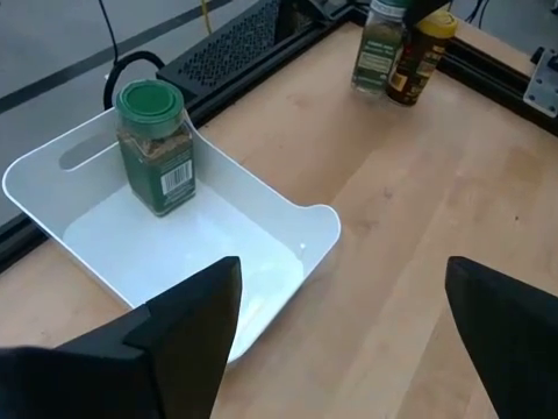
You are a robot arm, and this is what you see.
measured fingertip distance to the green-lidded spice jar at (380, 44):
40.8 centimeters
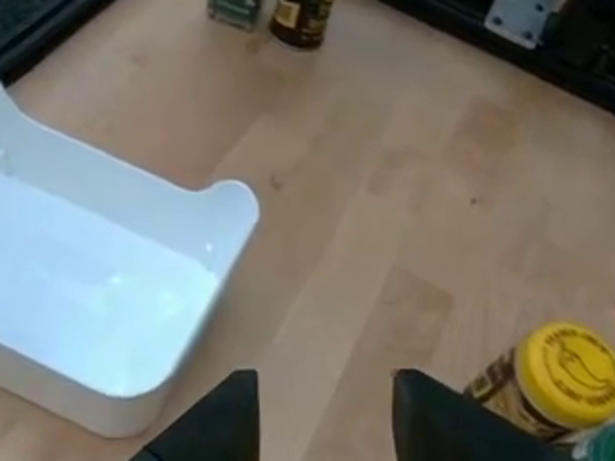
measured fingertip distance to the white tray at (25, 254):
30.7 centimeters
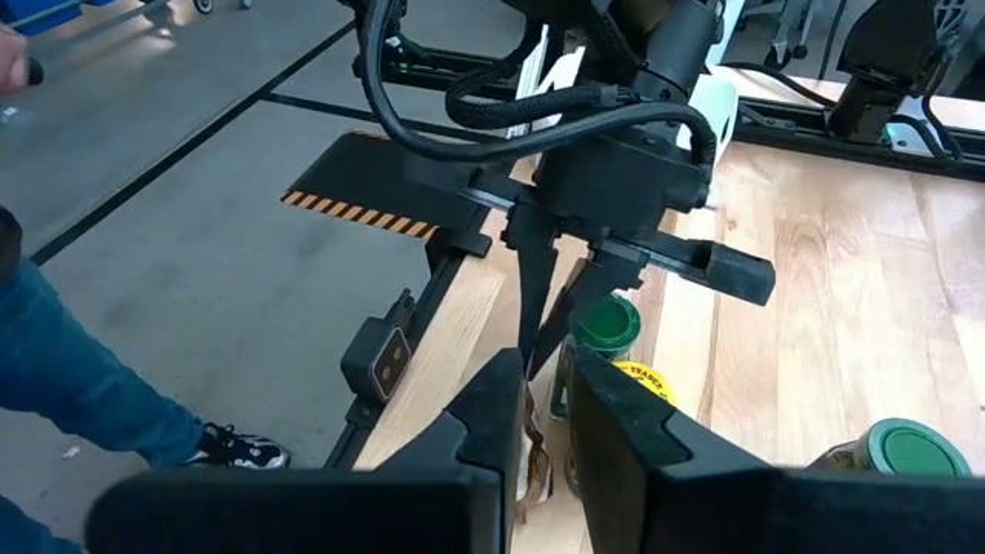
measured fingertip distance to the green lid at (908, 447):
24.2 centimeters
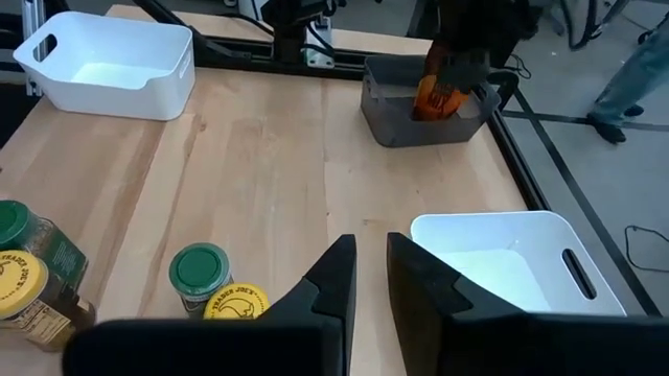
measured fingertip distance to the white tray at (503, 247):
39.2 centimeters
